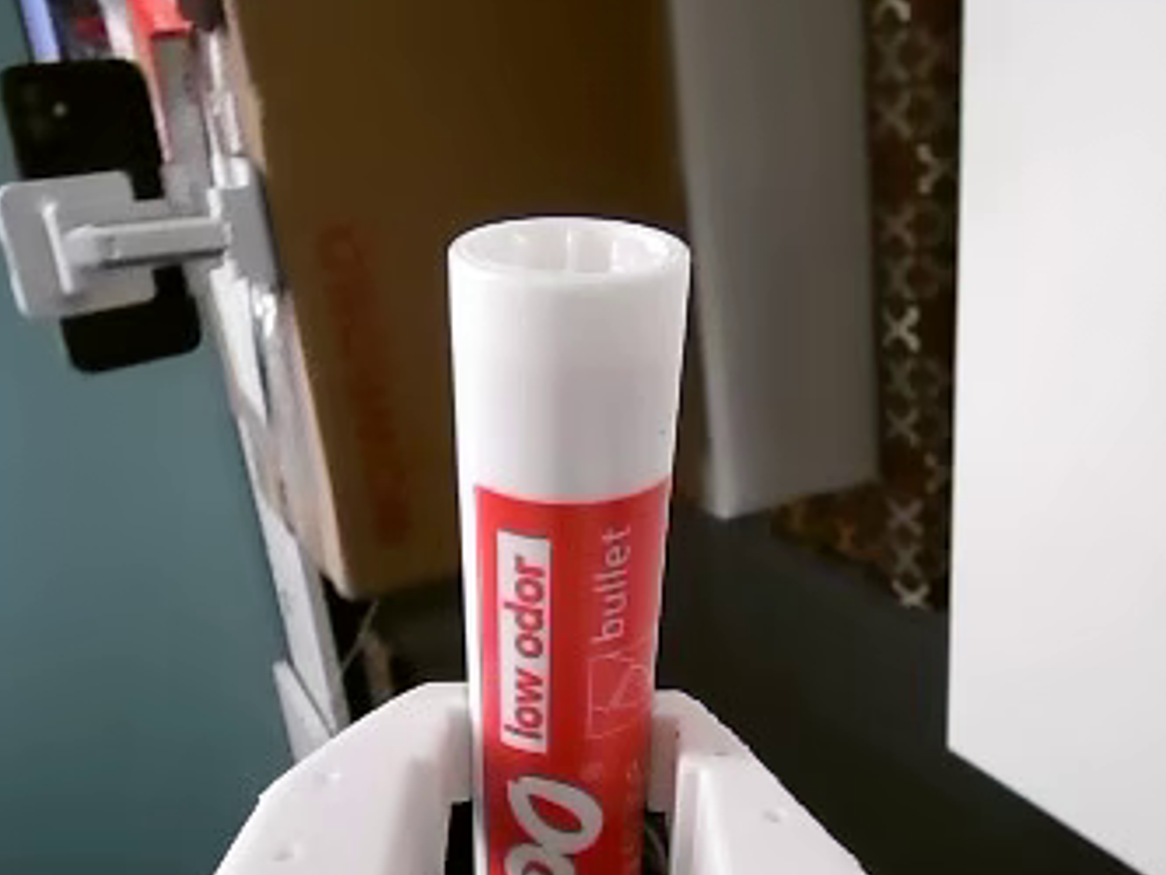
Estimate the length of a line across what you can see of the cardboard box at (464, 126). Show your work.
True span ≈ 24.3 cm
Edge pixels: (262, 174), (671, 78)
Span in pixels = sqrt((671 - 262)^2 + (174 - 78)^2) = 420 px
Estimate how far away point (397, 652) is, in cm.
306.4
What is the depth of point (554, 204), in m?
0.71
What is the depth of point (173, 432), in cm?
319.2
